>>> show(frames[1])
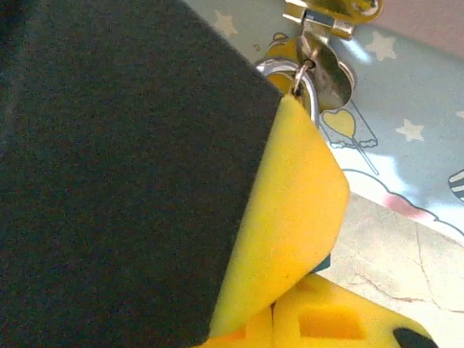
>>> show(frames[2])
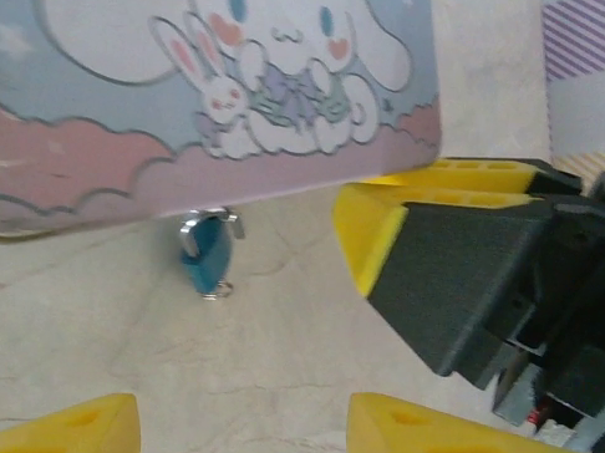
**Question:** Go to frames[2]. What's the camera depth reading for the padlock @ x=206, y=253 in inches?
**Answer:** 7.3

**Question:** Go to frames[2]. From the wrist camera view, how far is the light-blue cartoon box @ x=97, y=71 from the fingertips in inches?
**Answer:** 2.8

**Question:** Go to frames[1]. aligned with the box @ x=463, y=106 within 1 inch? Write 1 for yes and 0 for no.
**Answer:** 0

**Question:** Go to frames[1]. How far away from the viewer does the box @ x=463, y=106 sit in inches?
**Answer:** 3.7

